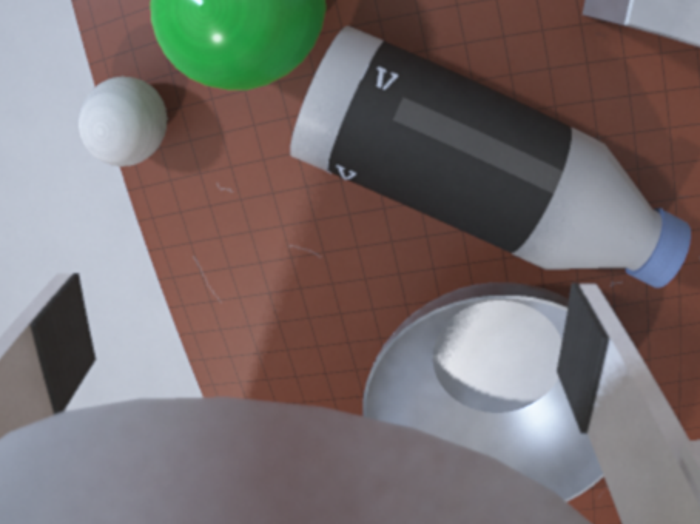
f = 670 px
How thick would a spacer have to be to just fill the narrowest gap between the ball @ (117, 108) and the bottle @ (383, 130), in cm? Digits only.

6.3

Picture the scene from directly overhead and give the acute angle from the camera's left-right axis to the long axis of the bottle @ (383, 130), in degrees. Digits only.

21

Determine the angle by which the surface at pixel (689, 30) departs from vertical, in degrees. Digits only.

90

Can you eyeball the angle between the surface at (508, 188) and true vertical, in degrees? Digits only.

86

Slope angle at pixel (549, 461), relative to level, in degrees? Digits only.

63

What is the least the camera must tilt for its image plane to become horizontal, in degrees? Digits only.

26

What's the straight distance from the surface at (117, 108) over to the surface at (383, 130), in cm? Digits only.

11.4

